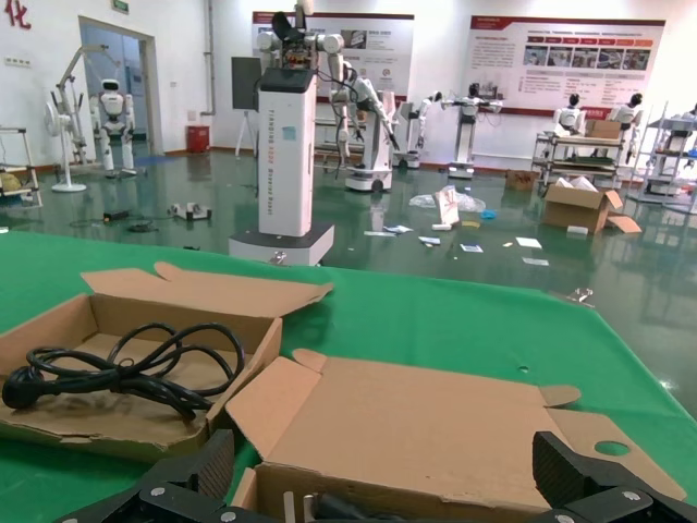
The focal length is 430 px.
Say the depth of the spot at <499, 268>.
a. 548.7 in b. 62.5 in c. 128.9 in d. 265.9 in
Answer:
c. 128.9 in
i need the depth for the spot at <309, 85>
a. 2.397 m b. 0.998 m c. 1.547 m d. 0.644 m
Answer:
a. 2.397 m
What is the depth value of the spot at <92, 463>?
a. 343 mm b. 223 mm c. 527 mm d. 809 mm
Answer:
a. 343 mm
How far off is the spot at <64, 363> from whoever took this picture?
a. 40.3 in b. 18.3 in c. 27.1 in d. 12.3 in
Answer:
b. 18.3 in
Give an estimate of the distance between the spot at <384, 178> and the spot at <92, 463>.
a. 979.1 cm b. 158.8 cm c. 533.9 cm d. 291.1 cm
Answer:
c. 533.9 cm
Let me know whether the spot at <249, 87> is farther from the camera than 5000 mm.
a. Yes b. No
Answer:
a. Yes
